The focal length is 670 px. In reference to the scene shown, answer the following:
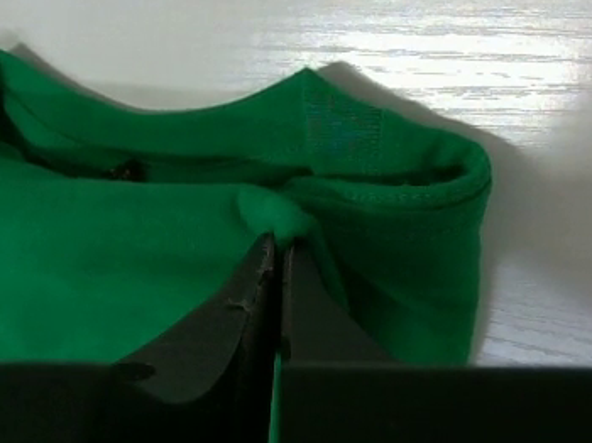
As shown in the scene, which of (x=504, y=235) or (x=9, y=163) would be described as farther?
(x=9, y=163)

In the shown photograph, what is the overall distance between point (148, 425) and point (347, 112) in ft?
0.394

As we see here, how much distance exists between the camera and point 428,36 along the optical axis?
144 millimetres

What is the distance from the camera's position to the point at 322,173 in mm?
162

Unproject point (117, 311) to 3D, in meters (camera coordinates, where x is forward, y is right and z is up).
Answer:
(0.191, -0.050, -0.025)

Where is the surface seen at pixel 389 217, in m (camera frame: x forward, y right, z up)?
(0.148, 0.021, 0.001)

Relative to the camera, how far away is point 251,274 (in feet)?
0.391

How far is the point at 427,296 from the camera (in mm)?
155

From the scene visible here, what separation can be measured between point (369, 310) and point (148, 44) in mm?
100

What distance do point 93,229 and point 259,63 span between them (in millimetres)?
65

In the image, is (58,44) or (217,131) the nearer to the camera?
(217,131)

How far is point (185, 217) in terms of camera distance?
173mm

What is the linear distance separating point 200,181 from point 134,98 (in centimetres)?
3.8

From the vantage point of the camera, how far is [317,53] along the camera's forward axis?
0.161 meters

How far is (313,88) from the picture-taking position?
0.519 ft

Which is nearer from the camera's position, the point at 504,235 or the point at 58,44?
the point at 504,235

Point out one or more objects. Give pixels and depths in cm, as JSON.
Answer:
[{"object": "green t-shirt", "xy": [39, 237], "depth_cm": 19.5}]

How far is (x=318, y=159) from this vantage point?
16.1 centimetres
